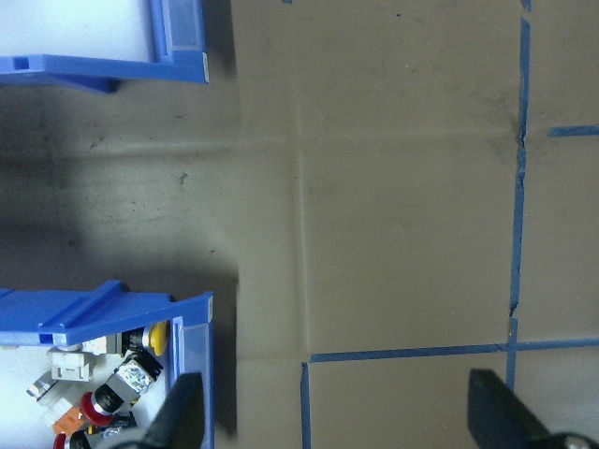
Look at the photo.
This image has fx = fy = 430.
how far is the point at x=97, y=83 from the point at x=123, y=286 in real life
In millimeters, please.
209 millimeters

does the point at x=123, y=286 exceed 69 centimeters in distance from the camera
no

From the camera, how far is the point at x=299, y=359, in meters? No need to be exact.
0.49 meters

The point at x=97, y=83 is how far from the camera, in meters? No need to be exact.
0.41 meters

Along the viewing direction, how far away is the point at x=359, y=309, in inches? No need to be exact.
19 inches

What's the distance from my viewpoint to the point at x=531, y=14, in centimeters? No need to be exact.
43 centimeters

